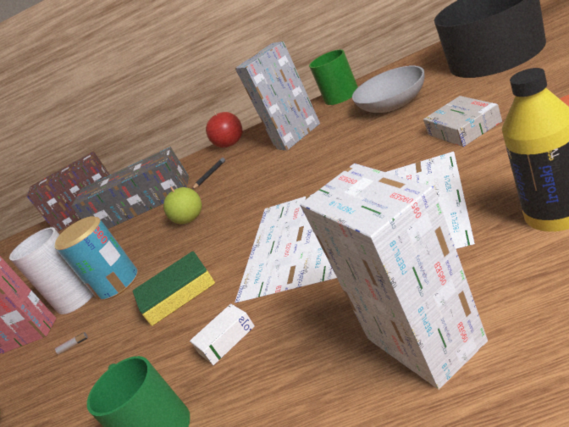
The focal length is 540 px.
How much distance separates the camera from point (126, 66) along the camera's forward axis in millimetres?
1298

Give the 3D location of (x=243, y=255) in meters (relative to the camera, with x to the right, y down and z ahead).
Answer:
(-0.058, 0.059, 0.761)

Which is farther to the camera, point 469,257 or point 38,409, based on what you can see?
point 38,409

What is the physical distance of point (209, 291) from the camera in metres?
0.723

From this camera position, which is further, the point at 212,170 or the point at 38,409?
the point at 212,170

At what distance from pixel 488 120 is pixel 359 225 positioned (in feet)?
1.464

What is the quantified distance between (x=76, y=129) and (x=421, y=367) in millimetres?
1166

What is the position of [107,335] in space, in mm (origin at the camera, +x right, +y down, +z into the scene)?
(-241, 166, 745)

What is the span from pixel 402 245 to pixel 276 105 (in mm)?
628

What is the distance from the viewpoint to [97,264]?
31.24 inches

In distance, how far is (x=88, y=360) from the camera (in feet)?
2.347

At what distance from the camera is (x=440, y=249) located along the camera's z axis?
0.405 metres

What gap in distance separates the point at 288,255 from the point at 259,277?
0.048 meters

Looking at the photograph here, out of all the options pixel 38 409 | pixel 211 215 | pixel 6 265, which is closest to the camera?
pixel 38 409

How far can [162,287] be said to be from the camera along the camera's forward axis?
0.724 m

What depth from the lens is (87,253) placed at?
0.783 meters

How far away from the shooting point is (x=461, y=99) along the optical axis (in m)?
0.796
